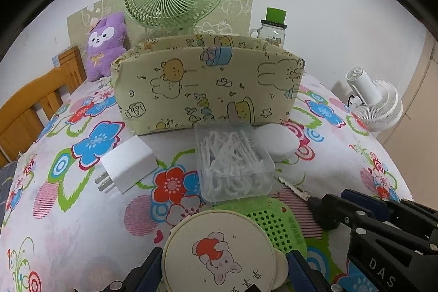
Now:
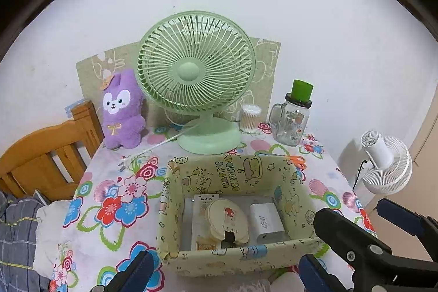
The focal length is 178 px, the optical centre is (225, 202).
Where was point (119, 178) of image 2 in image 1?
[96, 93]
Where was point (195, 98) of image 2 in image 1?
[171, 9]
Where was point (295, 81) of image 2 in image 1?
[268, 8]
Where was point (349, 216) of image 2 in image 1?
[338, 111]
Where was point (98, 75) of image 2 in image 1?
[86, 24]
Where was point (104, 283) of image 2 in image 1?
[56, 168]
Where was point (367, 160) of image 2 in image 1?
[355, 96]
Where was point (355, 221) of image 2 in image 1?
[347, 117]
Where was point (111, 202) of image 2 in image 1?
[84, 108]
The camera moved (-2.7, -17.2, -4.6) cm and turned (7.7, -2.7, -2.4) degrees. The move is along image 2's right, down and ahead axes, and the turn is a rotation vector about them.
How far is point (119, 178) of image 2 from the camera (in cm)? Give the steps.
Same point in image 1: (96, 93)
Lens distortion: too large to triangulate
Estimated depth: about 36.5 cm
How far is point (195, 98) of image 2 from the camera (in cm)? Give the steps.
Same point in image 1: (171, 9)
Lens distortion: too large to triangulate
Estimated depth: about 27.9 cm
